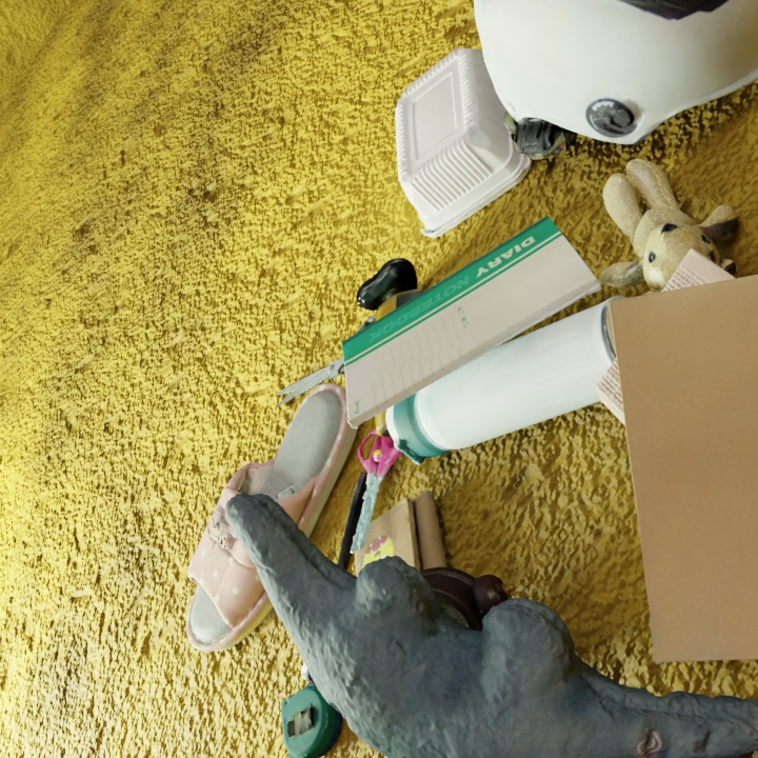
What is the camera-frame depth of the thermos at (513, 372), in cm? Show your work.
Edges: (391, 437), (612, 346)
Actual size across the line of sight ≈ 18.1 cm
Apparent size = √((612 − 391)² + (437 − 346)²) = 239 px
Focal length ≈ 970 px
Depth = focal length × actual size / apparent size = 970 × 18.1 / 239 = 73.5 cm
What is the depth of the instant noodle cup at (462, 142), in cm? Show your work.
Edges: (421, 75), (481, 209)
Actual size across the line of sight ≈ 14.0 cm
Apparent size = √((481 − 421)² + (209 − 75)²) = 147 px
Depth = focal length × actual size / apparent size = 970 × 14.0 / 147 = 92.4 cm
